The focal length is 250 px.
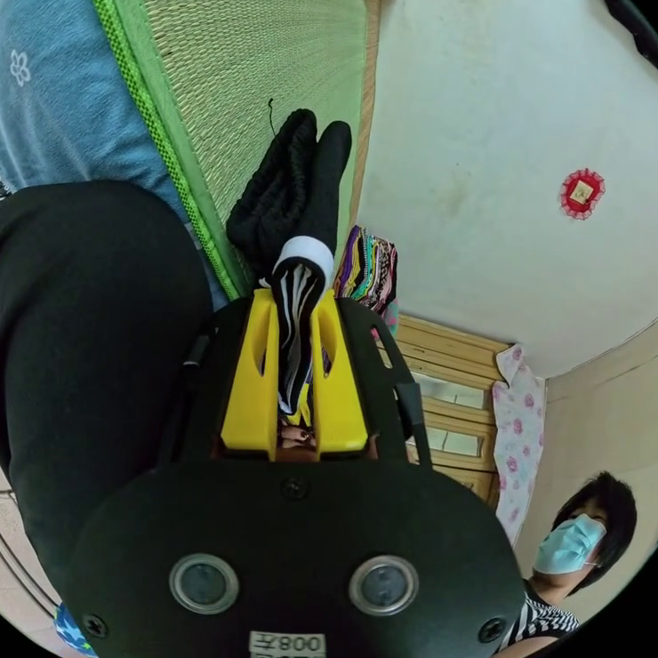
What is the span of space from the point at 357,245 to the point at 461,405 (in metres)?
1.284

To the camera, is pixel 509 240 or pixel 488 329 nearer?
pixel 509 240

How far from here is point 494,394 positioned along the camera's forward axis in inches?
58.69

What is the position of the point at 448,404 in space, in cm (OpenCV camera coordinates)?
(81.4, 51.5, 158.3)

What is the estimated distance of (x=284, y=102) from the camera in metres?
0.196

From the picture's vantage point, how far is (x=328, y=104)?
11.91 inches

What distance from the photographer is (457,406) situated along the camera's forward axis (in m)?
1.573

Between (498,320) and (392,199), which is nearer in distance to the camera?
(392,199)

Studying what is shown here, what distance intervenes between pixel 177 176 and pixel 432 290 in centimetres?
156.5

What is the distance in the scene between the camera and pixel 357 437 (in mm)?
68

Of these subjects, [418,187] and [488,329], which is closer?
[418,187]

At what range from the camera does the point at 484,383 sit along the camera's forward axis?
156.8 centimetres

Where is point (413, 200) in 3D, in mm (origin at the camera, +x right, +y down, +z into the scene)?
(410, -578, 1036)

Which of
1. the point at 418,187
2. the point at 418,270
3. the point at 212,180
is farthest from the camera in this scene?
the point at 418,270

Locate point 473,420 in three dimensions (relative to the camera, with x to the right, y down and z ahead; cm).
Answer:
(99.8, 63.6, 153.4)

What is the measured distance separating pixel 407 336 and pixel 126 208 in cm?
172.3

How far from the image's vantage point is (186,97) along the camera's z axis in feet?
0.283

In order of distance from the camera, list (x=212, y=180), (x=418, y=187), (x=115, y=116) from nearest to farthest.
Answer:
1. (x=115, y=116)
2. (x=212, y=180)
3. (x=418, y=187)

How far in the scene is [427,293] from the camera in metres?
1.524

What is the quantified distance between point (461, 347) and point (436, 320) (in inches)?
10.23

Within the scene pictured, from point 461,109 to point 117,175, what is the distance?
109.3 centimetres

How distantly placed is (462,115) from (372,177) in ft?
1.581

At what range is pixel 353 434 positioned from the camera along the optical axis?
2.70 inches
